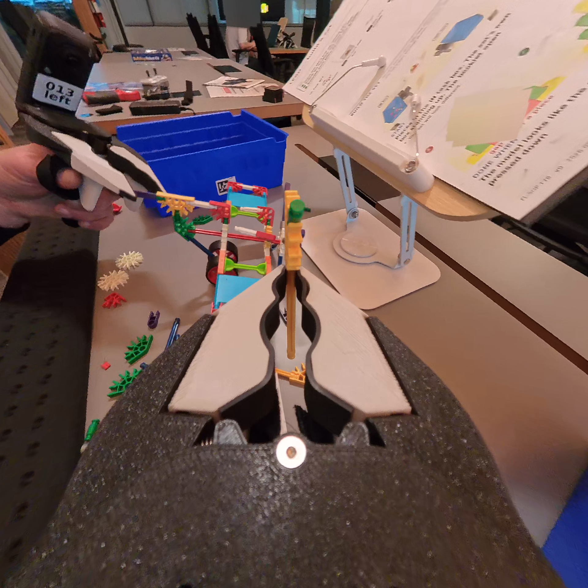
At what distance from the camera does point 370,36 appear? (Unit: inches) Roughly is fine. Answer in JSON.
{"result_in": 12}

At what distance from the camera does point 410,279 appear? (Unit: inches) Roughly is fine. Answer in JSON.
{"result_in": 14}

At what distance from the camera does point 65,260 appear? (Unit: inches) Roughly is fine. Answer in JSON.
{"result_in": 14}

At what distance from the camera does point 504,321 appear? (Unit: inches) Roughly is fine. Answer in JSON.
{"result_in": 13}

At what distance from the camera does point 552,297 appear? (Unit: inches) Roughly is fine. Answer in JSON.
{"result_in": 14}

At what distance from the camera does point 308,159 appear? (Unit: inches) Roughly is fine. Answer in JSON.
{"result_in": 26}

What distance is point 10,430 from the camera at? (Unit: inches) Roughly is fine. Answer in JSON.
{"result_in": 8}

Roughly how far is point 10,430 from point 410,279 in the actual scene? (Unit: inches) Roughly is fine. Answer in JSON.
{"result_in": 18}

